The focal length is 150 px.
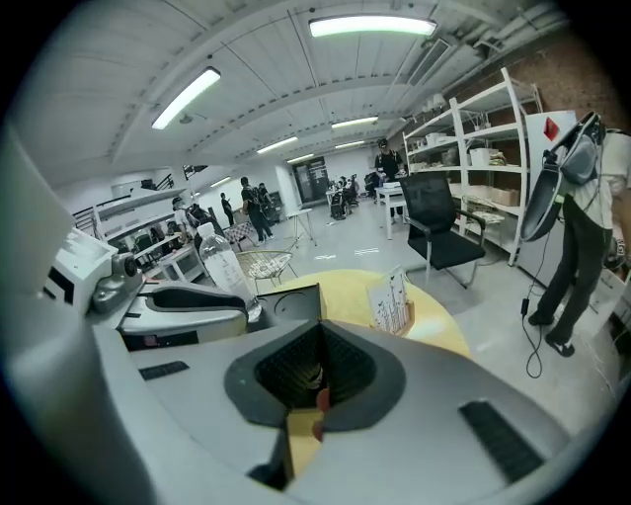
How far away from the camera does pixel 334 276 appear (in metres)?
0.499

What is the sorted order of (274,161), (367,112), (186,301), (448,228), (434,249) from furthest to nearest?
(274,161) → (367,112) → (448,228) → (434,249) → (186,301)

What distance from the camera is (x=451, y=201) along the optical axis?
38.99 inches

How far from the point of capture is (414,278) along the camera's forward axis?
136.6 centimetres

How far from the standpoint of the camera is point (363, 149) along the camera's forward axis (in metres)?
4.434

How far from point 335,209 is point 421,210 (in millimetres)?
3220

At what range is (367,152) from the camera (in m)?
4.455

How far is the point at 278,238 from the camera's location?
3.825 meters

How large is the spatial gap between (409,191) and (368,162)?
14.937 feet

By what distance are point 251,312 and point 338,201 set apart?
13.963 feet

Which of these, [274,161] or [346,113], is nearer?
[346,113]

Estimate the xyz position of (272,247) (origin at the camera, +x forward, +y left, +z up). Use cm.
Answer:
(331.6, 98.7, 11.0)

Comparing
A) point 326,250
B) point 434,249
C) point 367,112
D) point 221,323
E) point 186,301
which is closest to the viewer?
point 221,323

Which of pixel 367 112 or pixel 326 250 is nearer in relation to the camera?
pixel 326 250

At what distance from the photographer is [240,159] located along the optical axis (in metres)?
4.243

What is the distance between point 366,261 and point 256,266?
4.435 ft

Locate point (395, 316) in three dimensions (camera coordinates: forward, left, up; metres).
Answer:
(0.253, -0.152, -0.124)

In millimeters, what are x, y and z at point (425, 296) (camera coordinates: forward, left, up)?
(321, -277, -115)

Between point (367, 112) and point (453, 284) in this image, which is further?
point (367, 112)

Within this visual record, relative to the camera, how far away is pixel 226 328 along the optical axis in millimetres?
99

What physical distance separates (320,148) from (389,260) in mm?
4636

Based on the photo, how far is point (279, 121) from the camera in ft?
9.446

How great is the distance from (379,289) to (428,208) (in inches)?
49.06
